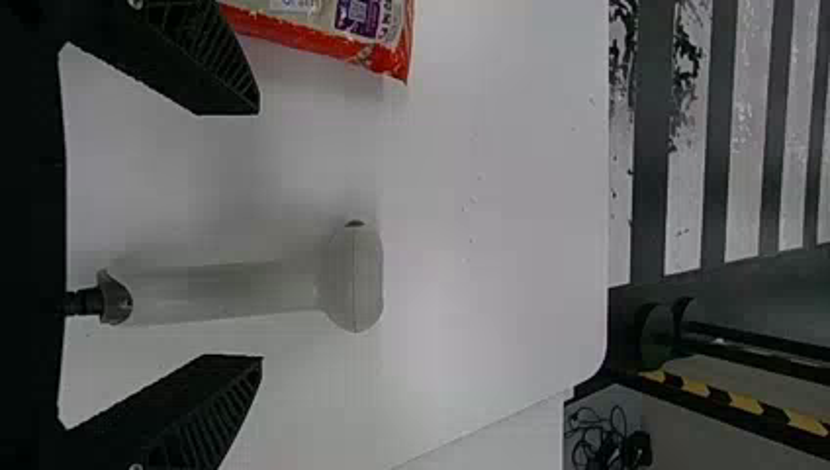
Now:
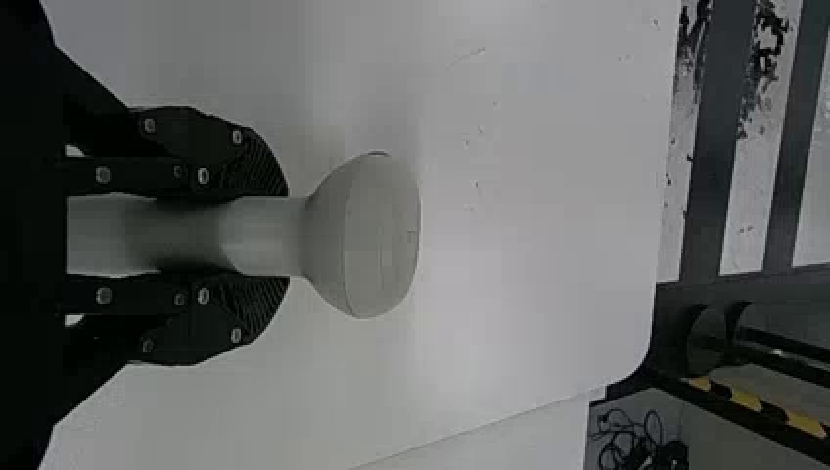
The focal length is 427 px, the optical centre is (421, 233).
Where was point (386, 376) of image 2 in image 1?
[414, 393]
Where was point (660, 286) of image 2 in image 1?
[613, 290]
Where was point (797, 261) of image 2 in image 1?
[729, 256]
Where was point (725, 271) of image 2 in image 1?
[668, 271]
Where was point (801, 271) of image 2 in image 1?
[733, 265]
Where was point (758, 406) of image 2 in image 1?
[706, 391]
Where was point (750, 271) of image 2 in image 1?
[690, 269]
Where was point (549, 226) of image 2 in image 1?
[524, 264]
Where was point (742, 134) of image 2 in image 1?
[673, 148]
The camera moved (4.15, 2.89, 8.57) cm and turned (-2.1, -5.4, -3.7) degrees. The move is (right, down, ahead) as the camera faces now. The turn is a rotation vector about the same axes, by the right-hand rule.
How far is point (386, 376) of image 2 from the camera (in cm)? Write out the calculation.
Match in image 1: (414, 393)
Lens distortion: small
With the camera's turn undone = (414, 393) rotated by (2.1, 5.4, 3.7) degrees = (444, 376)
Disparity in x = 444 - 386 = 58 px
Pixels from centre = 444 - 421 = 23 px
Depth = (focal length × move right - pixels from centre × move ahead) / disparity = (427 × 4.15 - 23 × 8.57) / 58 = (1772.05 - 197.11) / 58 = 1574.94 / 58 = 27.2 cm
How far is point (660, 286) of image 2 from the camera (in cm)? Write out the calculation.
Match in image 1: (613, 290)
Lens distortion: small
With the camera's turn undone = (613, 290) rotated by (2.1, 5.4, 3.7) degrees = (659, 291)
Disparity in y = 291 - 286 = 5 px, too small to triangulate
Depth by eye ≈ 171.7 cm
